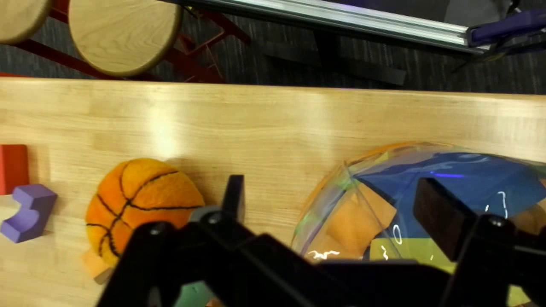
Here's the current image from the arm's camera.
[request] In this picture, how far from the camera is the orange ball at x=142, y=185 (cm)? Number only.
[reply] 33.9
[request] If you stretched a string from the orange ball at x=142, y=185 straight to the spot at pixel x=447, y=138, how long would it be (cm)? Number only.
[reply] 34.6
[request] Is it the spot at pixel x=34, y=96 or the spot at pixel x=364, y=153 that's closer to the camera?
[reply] spot at pixel x=364, y=153
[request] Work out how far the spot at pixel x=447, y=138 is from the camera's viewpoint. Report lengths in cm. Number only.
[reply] 36.0
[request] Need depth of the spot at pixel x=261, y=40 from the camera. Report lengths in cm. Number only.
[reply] 130.2
